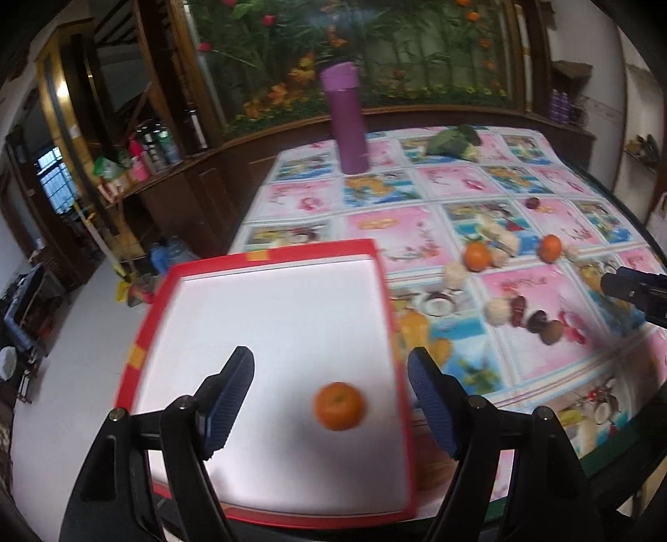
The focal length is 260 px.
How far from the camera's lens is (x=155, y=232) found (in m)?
1.759

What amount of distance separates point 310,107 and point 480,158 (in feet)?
3.374

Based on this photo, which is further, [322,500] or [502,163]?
[502,163]

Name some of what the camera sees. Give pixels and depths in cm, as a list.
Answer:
- purple flask [348,121]: 40.0 cm
- red-rimmed white tray [267,255]: 29.1 cm
- green leafy vegetable [454,141]: 44.4 cm

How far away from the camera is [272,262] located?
0.295 meters

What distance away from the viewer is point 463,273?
236mm

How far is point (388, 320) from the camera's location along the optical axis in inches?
8.60

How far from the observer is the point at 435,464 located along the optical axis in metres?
0.137

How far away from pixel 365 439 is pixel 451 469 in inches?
2.73

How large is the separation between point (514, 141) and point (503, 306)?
57.9 cm

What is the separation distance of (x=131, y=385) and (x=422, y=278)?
33.0 centimetres

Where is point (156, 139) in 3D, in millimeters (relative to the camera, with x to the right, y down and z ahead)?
(-1140, -932, 1203)

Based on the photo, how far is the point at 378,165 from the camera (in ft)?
1.605

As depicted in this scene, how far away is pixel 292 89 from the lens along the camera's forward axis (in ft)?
3.437

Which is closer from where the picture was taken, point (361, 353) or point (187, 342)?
point (361, 353)

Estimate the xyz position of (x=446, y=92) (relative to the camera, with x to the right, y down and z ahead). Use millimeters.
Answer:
(627, -1032, 1013)

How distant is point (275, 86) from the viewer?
3.394 feet

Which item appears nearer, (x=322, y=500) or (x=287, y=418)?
(x=322, y=500)
